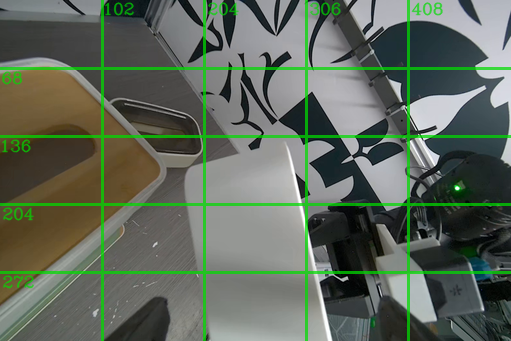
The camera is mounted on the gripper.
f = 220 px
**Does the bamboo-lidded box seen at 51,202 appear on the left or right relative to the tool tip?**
left

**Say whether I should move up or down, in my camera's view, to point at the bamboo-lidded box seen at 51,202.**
up

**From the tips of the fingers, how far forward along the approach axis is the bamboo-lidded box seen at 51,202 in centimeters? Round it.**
6 centimetres

